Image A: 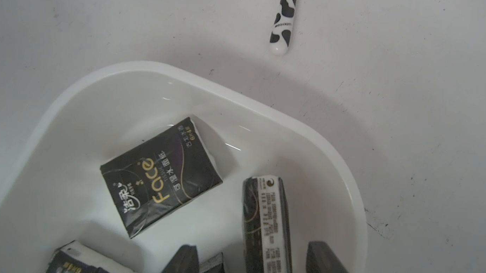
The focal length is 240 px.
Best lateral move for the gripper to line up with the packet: left.
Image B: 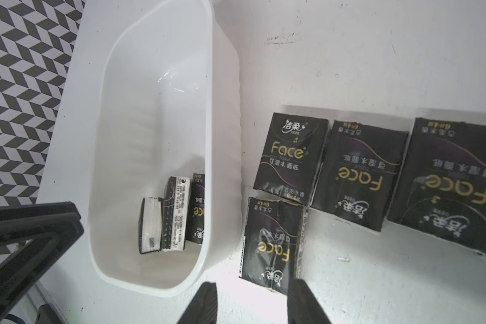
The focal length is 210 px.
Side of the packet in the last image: right.
